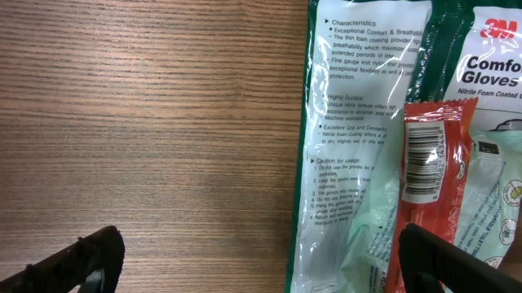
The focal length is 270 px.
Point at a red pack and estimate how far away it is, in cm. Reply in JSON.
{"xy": [437, 139], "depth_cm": 9.8}
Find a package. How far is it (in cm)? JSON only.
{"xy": [364, 32], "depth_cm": 12.3}
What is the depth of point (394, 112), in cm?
13.3
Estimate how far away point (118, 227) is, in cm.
15.9
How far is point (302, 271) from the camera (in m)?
0.152
